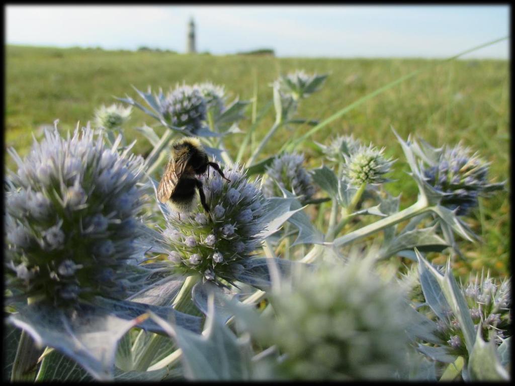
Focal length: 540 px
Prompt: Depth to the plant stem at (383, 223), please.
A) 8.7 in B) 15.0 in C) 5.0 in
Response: C

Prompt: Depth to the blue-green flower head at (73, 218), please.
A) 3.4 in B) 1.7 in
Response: A

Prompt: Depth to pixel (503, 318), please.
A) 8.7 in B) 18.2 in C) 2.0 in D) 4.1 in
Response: D

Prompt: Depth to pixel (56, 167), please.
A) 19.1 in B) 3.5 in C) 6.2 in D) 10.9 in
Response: B

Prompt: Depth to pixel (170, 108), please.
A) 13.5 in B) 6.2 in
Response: B

